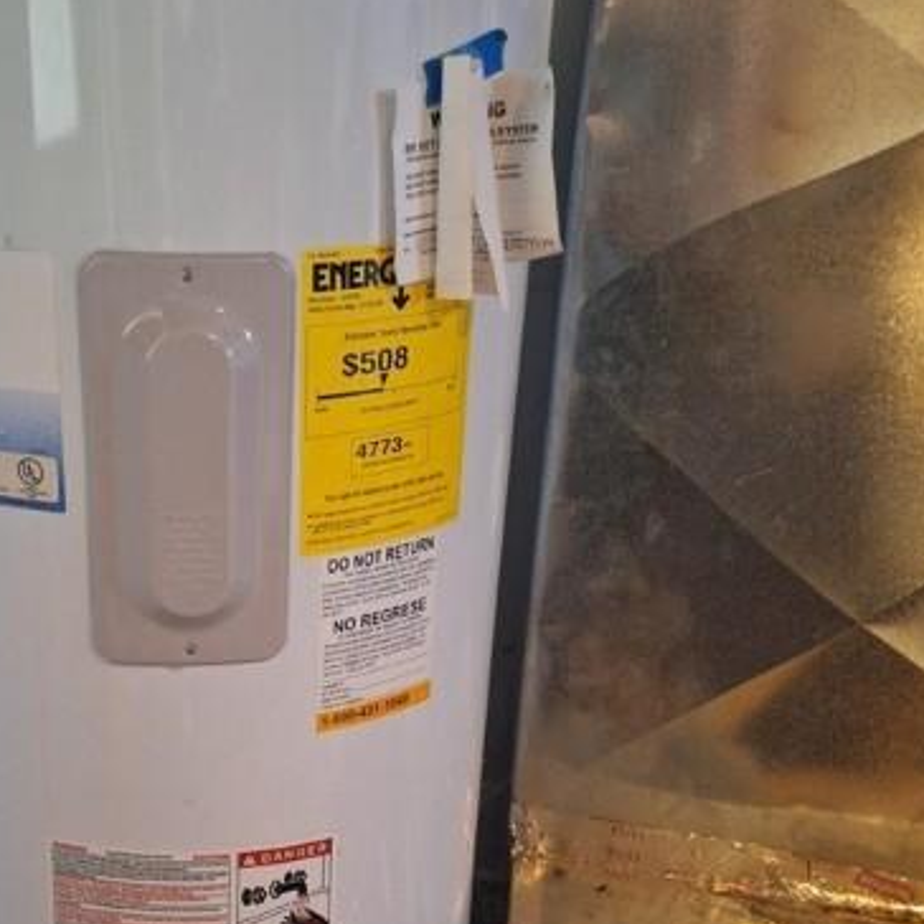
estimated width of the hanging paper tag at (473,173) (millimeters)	100
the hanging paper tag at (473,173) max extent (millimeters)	164
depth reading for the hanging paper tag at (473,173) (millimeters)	1163
